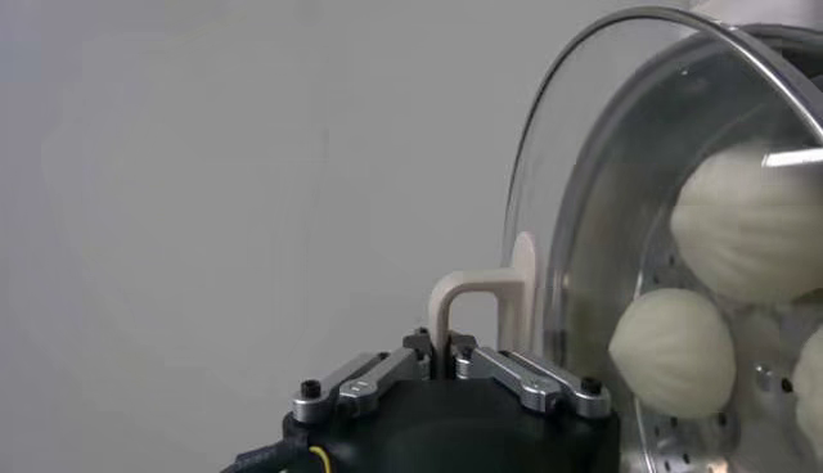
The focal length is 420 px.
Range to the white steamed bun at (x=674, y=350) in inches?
9.3 in.

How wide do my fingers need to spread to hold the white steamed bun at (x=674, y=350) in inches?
2.5 in.

